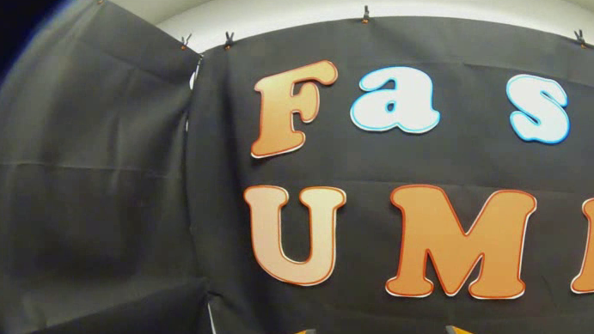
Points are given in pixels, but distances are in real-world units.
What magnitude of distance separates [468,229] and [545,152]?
12.21 inches

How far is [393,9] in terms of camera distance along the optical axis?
74.0 centimetres

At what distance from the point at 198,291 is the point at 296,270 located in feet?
1.324

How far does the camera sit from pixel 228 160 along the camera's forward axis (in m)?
0.900

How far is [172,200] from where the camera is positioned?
2.781 ft

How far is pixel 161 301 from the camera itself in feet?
2.224

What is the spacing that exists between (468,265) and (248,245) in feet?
2.105

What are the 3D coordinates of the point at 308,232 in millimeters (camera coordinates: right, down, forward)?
(26, 192, 701)

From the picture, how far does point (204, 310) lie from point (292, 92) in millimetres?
864

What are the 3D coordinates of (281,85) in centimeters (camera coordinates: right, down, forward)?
(-6.0, -28.6, 82.2)

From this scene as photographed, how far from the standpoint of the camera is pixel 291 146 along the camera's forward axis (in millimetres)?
760

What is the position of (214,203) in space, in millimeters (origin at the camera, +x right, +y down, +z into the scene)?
(-278, 122, 881)

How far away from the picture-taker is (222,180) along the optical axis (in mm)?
889

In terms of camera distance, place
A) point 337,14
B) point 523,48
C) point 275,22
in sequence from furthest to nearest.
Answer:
point 275,22 → point 337,14 → point 523,48

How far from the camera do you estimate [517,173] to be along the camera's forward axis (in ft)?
1.602

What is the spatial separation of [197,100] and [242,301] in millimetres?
822

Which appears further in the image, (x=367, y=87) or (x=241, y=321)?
(x=241, y=321)

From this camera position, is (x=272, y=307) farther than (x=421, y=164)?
Yes

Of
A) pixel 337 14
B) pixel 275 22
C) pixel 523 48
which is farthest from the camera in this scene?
pixel 275 22

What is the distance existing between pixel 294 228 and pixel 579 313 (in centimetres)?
85.4

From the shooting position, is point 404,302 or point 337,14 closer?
point 404,302

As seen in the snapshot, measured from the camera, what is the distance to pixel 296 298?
700mm

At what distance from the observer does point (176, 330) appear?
0.685 meters
